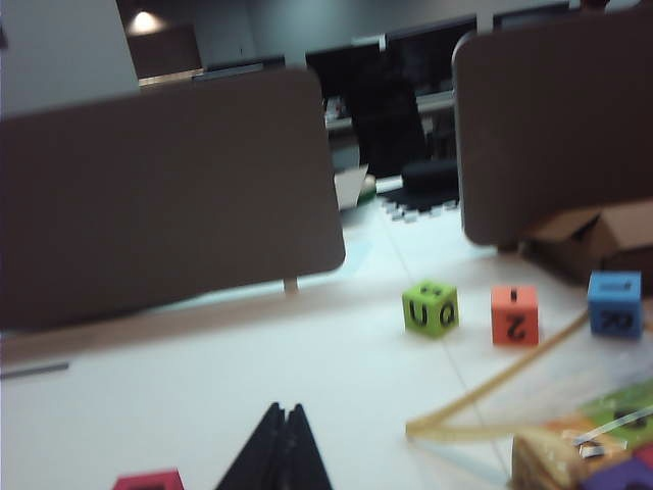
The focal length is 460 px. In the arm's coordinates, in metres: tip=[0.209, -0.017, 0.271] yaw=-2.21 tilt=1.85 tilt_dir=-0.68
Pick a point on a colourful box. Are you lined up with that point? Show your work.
Colourful box: at (582, 460)
Spot straight below the gripper: below the image
Offset right in the image ≈ 0.140 m
Offset up in the image ≈ 0.174 m
Image right, in the arm's axes = (cos(yaw), sin(yaw)) = (cos(-2.21), sin(-2.21)) = (-0.597, -0.803)
Image up, in the arm's axes = (-sin(yaw), cos(yaw)) = (0.803, -0.597)
Move = offset right · image right + offset up · image up = 0.140 · (-0.597, -0.803) + 0.174 · (0.803, -0.597) = (0.056, -0.216) m
Goal = tip + move = (0.209, -0.017) + (0.056, -0.216) = (0.265, -0.233) m
Length of the move = √(0.056² + (-0.216)²) = 0.223 m
Lined up (within 0.02 m)? 0.223 ≥ 0.02, so no
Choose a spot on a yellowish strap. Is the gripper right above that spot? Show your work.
Yellowish strap: at (482, 390)
Spot straight below the gripper: below the image
Offset right in the image ≈ 0.119 m
Offset up in the image ≈ 0.343 m
Image right, in the arm's axes = (cos(yaw), sin(yaw)) = (cos(-2.21), sin(-2.21)) = (-0.597, -0.803)
Image up, in the arm's axes = (-sin(yaw), cos(yaw)) = (0.803, -0.597)
Move = offset right · image right + offset up · image up = 0.119 · (-0.597, -0.803) + 0.343 · (0.803, -0.597) = (0.204, -0.300) m
Goal = tip + move = (0.209, -0.017) + (0.204, -0.300) = (0.413, -0.317) m
Length of the move = √(0.204² + (-0.300)²) = 0.363 m
Lined up (within 0.02 m)? 0.363 ≥ 0.02, so no
